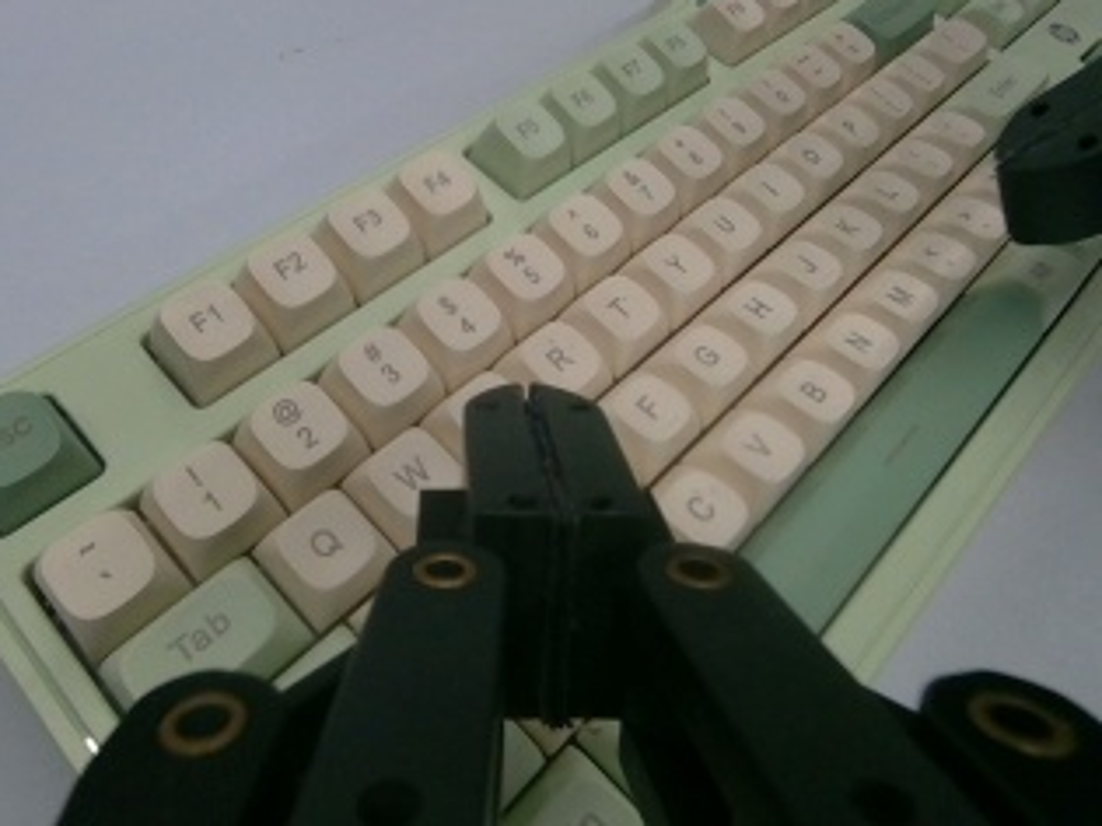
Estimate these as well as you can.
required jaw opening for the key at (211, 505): 1.7 cm
